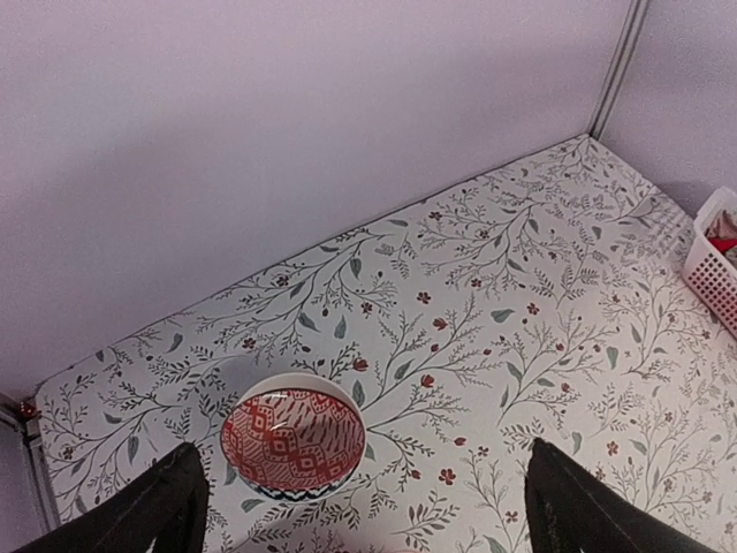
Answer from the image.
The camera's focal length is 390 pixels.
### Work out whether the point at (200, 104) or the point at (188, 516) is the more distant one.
When the point at (200, 104) and the point at (188, 516) are compared by camera distance, the farther is the point at (200, 104).

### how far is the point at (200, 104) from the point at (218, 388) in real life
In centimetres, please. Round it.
The distance from the point at (218, 388) to the point at (200, 104) is 29 centimeters.

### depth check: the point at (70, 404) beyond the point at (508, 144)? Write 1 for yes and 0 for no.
0

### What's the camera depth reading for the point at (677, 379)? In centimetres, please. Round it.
The distance between the lens and the point at (677, 379) is 40 centimeters.

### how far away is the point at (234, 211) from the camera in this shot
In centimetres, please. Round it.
The z-distance from the camera to the point at (234, 211) is 41 centimeters.

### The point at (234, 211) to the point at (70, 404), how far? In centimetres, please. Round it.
The distance from the point at (234, 211) to the point at (70, 404) is 31 centimeters.

